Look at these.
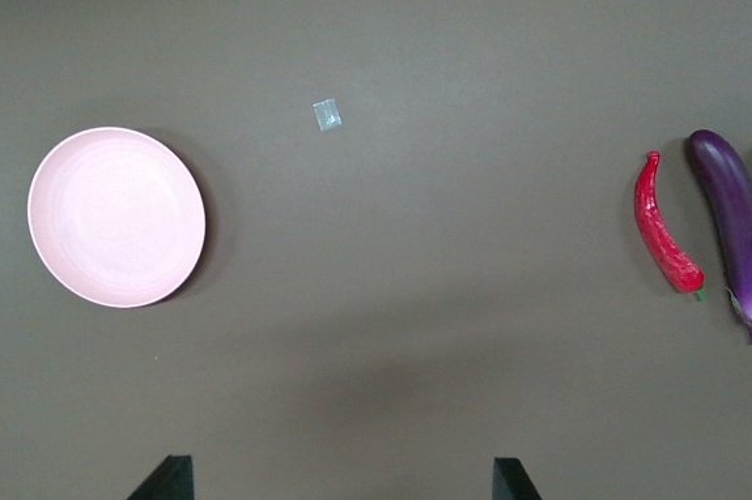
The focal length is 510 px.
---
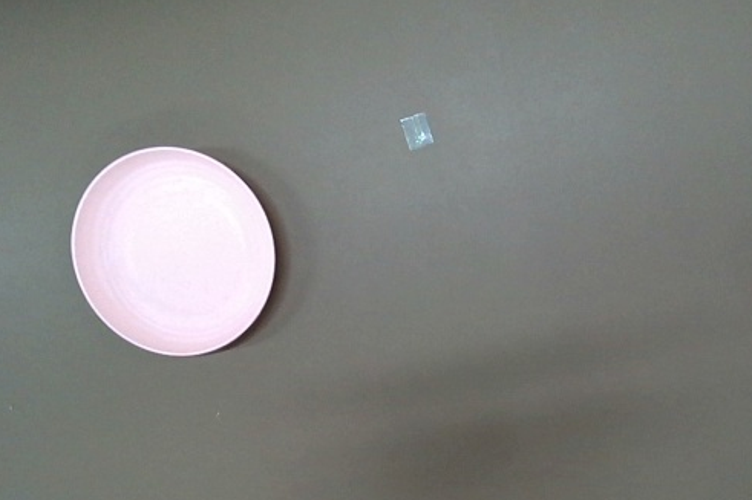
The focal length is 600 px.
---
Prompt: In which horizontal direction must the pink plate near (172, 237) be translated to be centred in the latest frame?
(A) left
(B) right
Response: B

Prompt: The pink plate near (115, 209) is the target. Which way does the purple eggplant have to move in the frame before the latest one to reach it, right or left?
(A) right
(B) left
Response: B

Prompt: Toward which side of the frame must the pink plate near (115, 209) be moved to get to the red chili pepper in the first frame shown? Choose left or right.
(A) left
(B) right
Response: B

